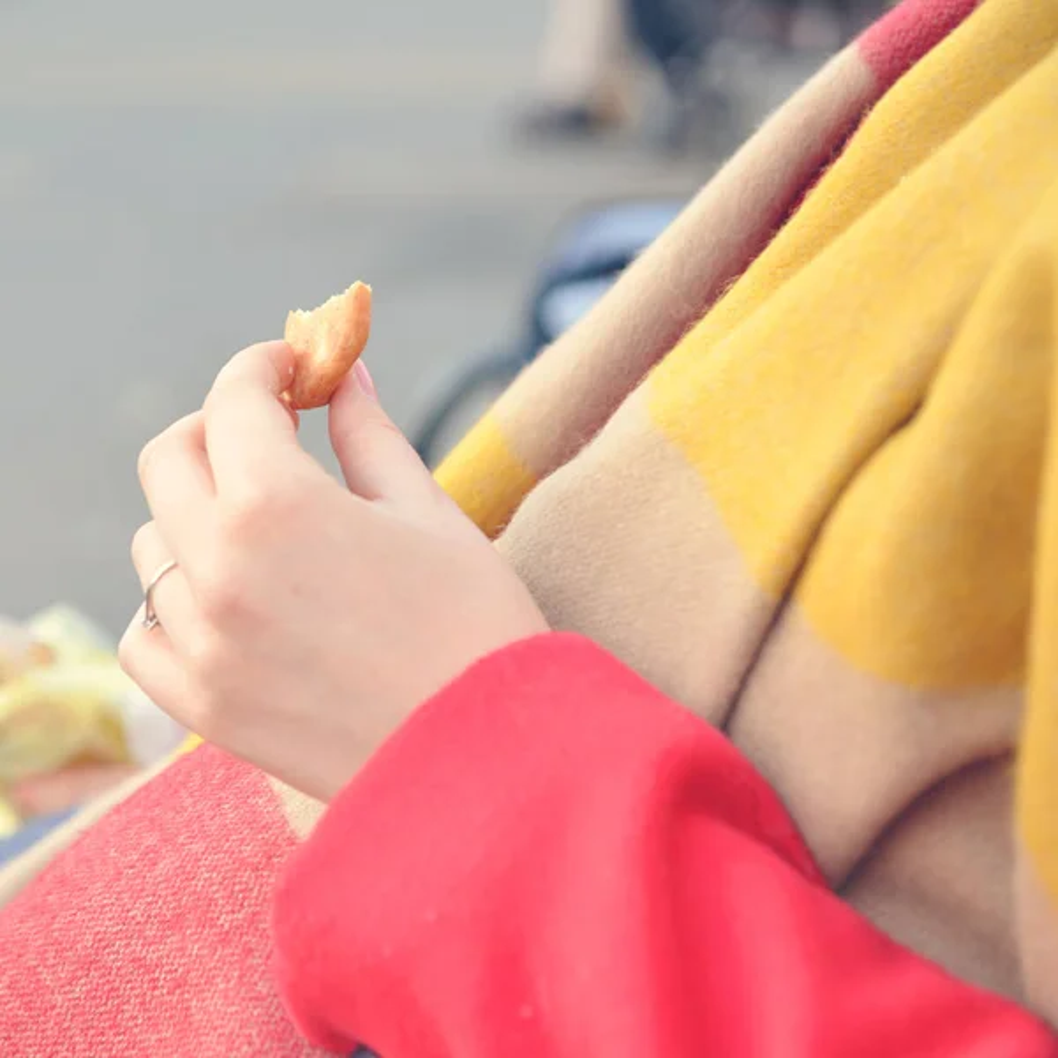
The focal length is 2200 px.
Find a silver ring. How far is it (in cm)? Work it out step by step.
Position in the image: (149, 596)
Edge pixels: (145, 628), (166, 563)
Apparent size = sqrt((166 - 145)^2 + (628 - 563)^2) = 68 px
Actual size: about 1.8 cm
Distance from the camera = focal length * actual size / apparent size = 2200 * 1.8 / 68 = 58.2 cm
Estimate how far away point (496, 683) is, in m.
0.52
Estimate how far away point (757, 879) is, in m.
0.50
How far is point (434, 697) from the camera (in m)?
0.52
